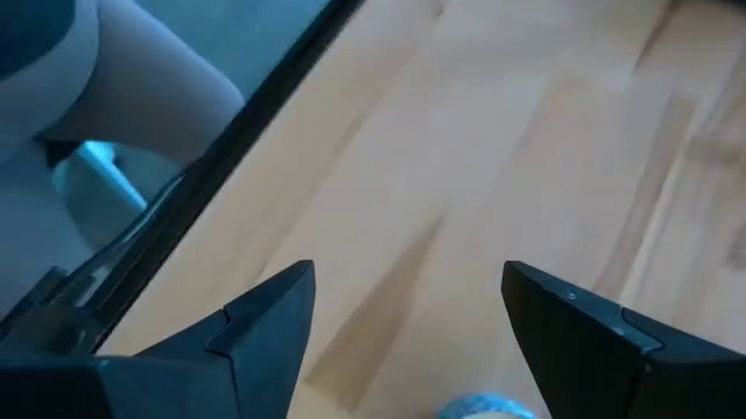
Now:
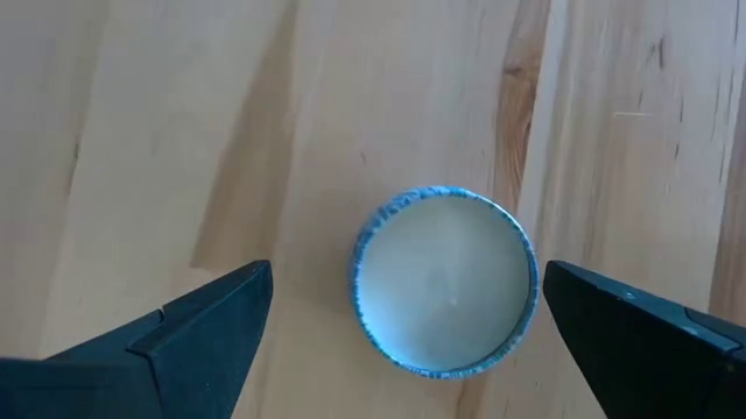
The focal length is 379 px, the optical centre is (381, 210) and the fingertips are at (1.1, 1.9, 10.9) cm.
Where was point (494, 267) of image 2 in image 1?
out of view
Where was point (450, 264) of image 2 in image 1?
out of view
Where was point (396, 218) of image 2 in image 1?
[477, 416]
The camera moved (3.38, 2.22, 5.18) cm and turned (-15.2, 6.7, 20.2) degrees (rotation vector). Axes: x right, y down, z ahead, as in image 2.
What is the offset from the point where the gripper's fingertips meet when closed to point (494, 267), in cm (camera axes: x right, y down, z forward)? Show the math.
Match in image 1: out of view, so can't triangulate
Depth ≈ 11.7 cm
Right of the camera = (x - centre x) * depth / focal length = (494 - 381) * 11.7 / 379 = 3.5 cm
Down from the camera = (y - centre y) * depth / focal length = (267 - 210) * 11.7 / 379 = 1.8 cm
Offset = (right, down, depth) - fingertips = (3.5, 1.8, 11.7) - (1.1, 1.9, 10.9) = (2.4, -0.1, 0.8) cm
Between the fingers? maybe
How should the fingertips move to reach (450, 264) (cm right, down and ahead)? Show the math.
Match in image 1: out of view, so can't triangulate
Depth ≈ 11.9 cm
Right of the camera = (x - centre x) * depth / focal length = (450 - 381) * 11.9 / 379 = 2.2 cm
Down from the camera = (y - centre y) * depth / focal length = (264 - 210) * 11.9 / 379 = 1.7 cm
Offset = (right, down, depth) - fingertips = (2.2, 1.7, 11.9) - (1.1, 1.9, 10.9) = (1.1, -0.2, 1.0) cm
Between the fingers? maybe
